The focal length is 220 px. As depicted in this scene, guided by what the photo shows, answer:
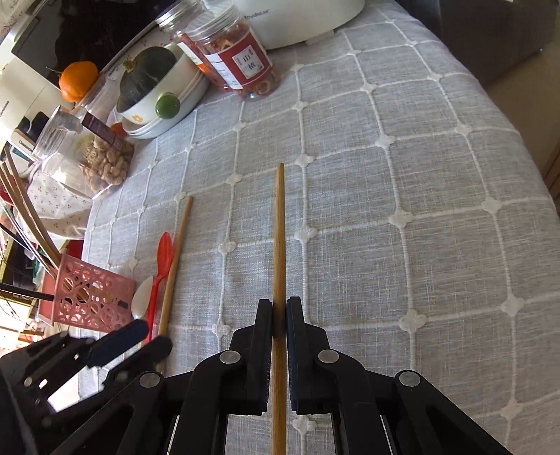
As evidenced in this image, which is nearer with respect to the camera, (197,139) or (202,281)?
(202,281)

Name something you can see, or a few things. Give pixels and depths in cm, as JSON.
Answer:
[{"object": "pink perforated plastic basket", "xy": [92, 297], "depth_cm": 21.1}]

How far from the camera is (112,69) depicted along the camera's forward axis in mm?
386

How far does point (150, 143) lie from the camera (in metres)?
0.351

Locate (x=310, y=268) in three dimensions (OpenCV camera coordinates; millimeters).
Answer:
(22, 24, 187)

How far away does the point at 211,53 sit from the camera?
0.213 meters

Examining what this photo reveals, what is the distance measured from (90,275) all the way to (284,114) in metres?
0.267

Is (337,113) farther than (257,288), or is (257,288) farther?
(337,113)

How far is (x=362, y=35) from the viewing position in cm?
24.8

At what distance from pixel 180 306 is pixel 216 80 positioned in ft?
0.930

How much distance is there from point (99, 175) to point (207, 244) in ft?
0.872

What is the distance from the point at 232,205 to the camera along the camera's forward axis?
9.46 inches

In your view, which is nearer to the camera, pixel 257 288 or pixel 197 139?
pixel 257 288

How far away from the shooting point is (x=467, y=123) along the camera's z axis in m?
0.164

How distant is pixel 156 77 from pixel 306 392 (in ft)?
1.251

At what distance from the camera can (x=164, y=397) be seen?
6.1 cm

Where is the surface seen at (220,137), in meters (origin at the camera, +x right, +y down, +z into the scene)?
(-0.071, -0.116, 0.283)

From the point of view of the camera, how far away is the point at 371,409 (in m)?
0.053
